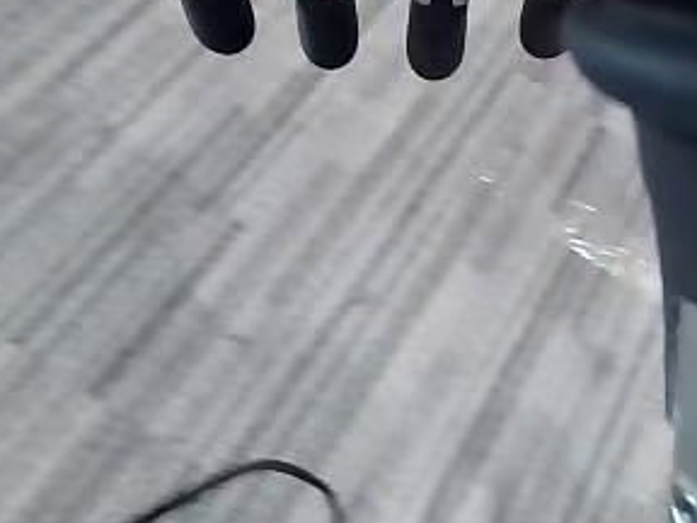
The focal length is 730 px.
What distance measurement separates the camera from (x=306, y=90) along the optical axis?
2.345 feet

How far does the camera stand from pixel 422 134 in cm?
71.7

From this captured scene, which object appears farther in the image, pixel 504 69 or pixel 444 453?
pixel 504 69

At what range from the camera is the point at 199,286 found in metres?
0.62

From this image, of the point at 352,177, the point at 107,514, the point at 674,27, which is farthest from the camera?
the point at 352,177

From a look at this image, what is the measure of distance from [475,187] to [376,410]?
24.0cm

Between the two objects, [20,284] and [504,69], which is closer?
[20,284]

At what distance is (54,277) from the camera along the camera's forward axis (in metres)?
0.61

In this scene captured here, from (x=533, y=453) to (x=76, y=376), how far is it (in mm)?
369

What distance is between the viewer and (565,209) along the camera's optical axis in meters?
0.71

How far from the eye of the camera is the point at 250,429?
23.05 inches

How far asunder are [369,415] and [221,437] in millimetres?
117

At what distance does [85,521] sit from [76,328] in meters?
0.14

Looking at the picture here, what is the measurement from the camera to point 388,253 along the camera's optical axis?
0.66 meters

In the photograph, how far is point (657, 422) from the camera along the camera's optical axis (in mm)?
635

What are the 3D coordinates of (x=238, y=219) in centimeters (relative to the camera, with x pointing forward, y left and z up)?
(65.3, 9.6, 3.8)

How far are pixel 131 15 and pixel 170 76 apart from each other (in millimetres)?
79

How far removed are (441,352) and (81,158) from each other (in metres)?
0.35

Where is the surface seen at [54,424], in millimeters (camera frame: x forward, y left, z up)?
(565, 214, -119)

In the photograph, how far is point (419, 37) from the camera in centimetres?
16.4

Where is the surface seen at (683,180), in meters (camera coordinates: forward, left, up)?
(0.071, -0.034, 0.008)

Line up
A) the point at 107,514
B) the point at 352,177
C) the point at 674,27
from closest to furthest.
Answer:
the point at 674,27 → the point at 107,514 → the point at 352,177
